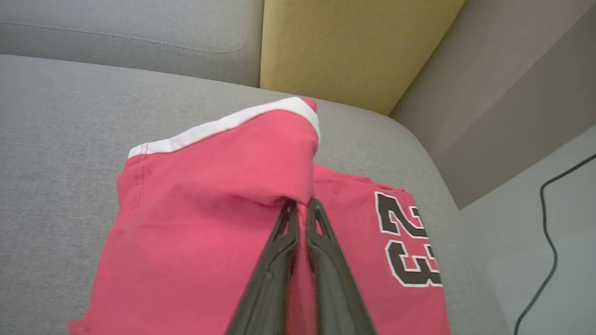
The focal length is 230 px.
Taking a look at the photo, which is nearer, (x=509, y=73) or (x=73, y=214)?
(x=73, y=214)

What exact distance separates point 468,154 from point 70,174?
0.577 m

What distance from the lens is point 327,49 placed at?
0.415m

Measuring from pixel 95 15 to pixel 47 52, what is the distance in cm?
12.1

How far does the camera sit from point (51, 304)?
0.157 metres

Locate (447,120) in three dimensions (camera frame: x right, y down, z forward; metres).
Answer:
(0.256, -0.082, 0.394)

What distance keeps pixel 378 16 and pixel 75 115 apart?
1.477ft

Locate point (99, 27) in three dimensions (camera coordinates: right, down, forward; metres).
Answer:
(-0.392, -0.277, 0.437)

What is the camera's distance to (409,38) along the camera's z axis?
409 millimetres

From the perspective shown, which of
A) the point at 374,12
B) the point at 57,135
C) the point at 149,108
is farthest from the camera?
the point at 374,12

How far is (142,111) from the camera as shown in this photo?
0.295 metres

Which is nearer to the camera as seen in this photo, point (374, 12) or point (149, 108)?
point (149, 108)

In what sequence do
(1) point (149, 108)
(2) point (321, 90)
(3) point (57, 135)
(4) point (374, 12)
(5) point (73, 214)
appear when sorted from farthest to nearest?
1. (2) point (321, 90)
2. (4) point (374, 12)
3. (1) point (149, 108)
4. (3) point (57, 135)
5. (5) point (73, 214)

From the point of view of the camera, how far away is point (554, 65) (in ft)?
0.927

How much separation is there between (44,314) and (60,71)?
320 mm

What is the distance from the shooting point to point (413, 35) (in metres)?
0.404

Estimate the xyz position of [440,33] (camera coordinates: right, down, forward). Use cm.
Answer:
(25.5, -24.1, 40.7)

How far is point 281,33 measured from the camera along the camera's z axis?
1.306ft

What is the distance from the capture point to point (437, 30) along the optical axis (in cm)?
40.3

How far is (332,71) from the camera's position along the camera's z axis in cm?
44.9

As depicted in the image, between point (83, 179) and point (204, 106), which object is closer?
point (83, 179)

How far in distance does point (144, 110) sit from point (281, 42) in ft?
0.827

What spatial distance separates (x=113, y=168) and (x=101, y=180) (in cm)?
1.7
